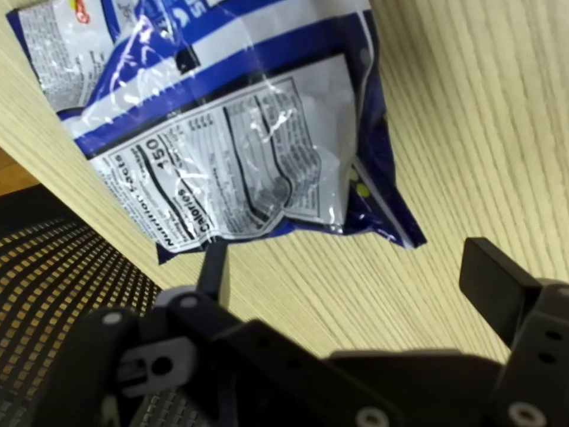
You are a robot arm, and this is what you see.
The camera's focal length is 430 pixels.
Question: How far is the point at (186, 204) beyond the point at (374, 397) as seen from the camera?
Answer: Approximately 3.8 inches.

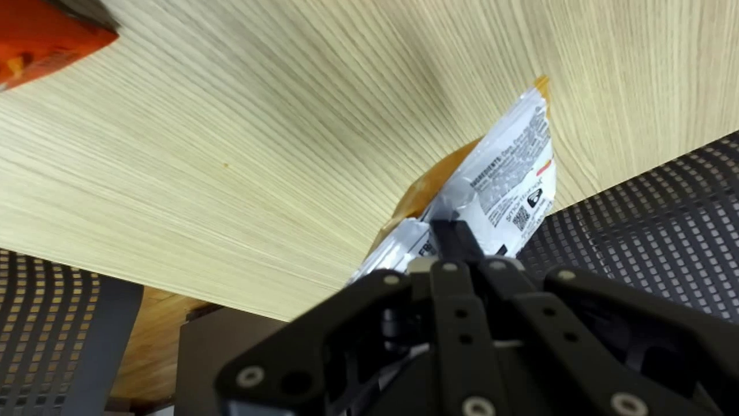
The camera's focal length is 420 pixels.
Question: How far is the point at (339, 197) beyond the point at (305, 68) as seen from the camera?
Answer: Approximately 4.4 inches.

